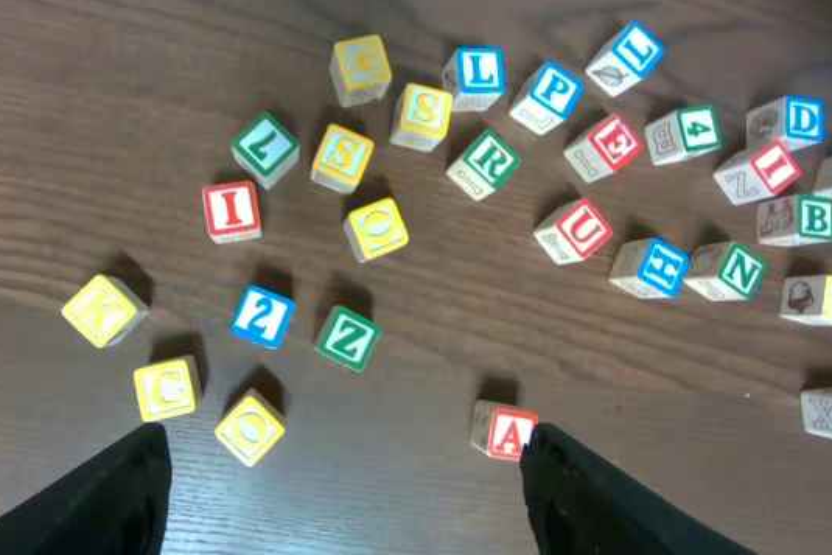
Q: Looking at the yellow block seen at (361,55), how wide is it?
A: approximately 0.029 metres
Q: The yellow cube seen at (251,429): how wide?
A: approximately 0.033 metres
